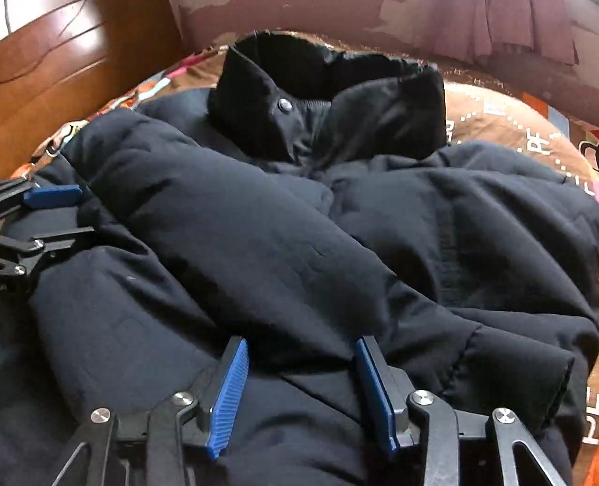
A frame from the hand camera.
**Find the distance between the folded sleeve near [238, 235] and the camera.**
Approximately 12.6cm.

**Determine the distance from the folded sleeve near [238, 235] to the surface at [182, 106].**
My estimate is 23.4cm.

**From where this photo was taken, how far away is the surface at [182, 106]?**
Roughly 27.4cm from the viewpoint.

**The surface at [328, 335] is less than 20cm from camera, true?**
Yep

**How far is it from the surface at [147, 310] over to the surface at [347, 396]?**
Around 9.5cm.

